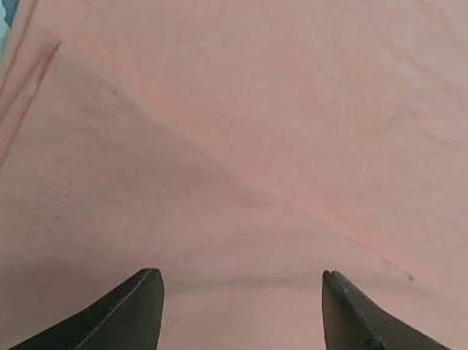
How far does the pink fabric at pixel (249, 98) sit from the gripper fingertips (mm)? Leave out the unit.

111

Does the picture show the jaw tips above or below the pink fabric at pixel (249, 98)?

below

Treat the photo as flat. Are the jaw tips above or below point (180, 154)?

below

